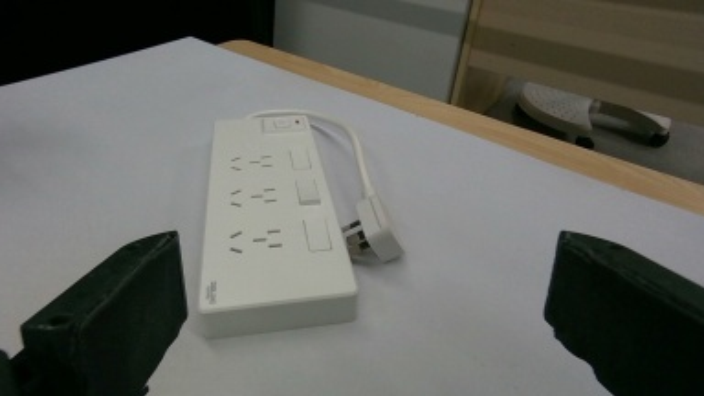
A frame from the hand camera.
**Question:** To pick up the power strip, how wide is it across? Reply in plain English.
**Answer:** About 8.2 cm.

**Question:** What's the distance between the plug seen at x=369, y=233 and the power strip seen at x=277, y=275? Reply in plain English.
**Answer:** About 6.1 cm apart.

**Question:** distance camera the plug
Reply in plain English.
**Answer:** Looks like 24.3 cm.

